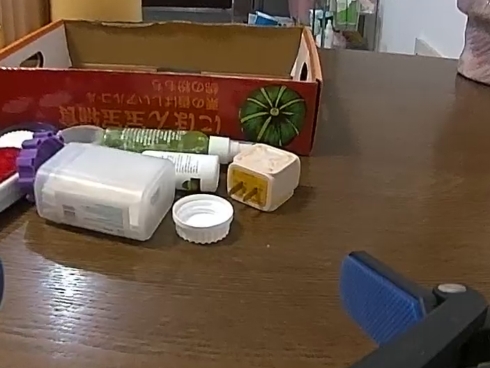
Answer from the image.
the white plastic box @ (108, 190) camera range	33.6 centimetres
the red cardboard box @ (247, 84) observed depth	43.8 centimetres
